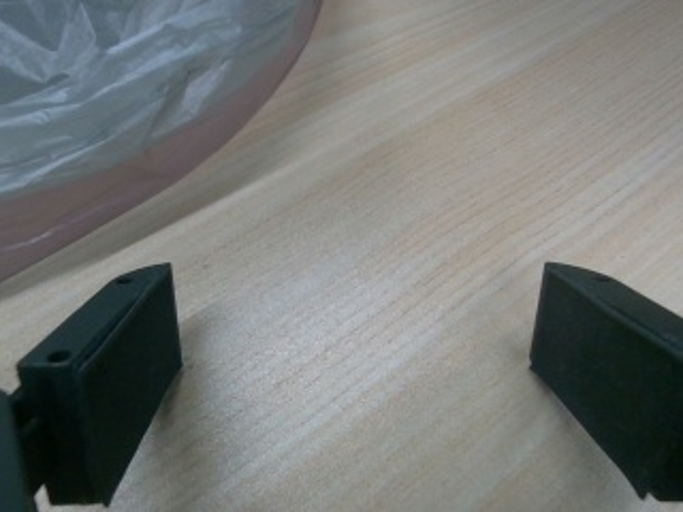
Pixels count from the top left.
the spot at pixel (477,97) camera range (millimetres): 148
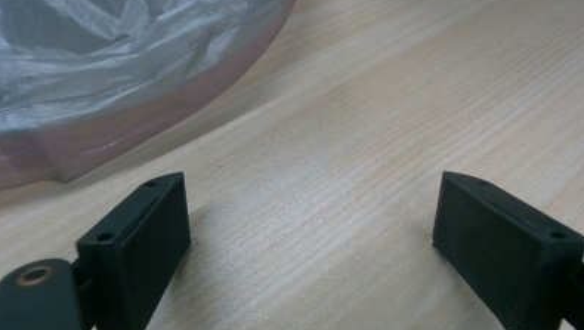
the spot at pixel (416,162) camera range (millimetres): 120
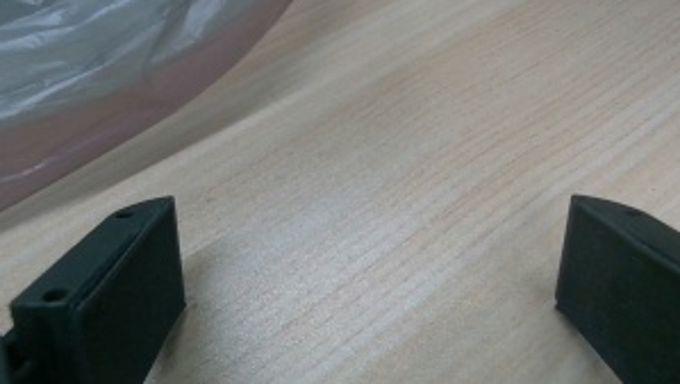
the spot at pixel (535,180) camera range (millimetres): 120
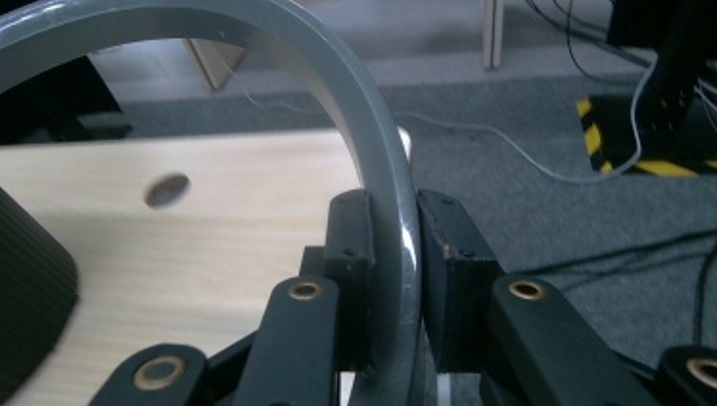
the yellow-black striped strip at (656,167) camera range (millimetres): 1128
